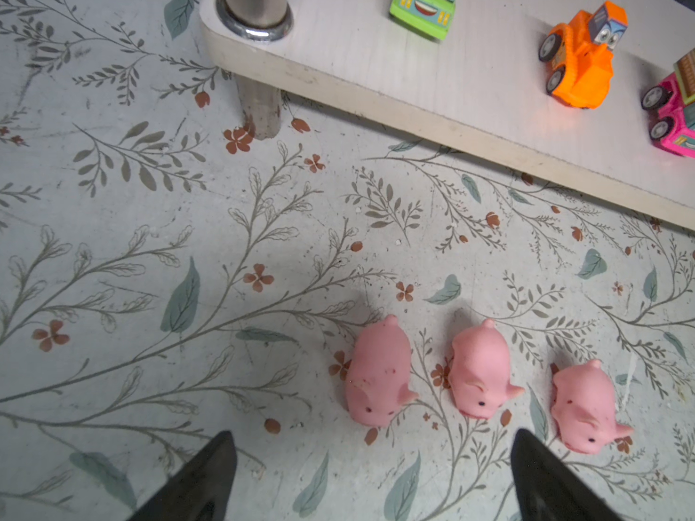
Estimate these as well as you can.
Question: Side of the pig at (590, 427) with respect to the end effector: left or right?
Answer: Right.

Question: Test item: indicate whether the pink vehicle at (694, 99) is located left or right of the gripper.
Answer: Right.

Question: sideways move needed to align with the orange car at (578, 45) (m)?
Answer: 0.110m right.

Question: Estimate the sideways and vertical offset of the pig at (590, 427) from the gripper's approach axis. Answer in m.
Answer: 0.122m right, 0.065m down.

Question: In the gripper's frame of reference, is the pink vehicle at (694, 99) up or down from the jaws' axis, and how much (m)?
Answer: 0.087m up.

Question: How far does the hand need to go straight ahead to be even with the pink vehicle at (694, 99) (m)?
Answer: 0.138m.

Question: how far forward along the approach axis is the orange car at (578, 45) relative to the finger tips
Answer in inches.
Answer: 5.3in.

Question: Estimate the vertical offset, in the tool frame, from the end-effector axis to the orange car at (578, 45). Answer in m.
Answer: 0.111m up.

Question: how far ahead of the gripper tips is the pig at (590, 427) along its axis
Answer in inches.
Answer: 2.2in.

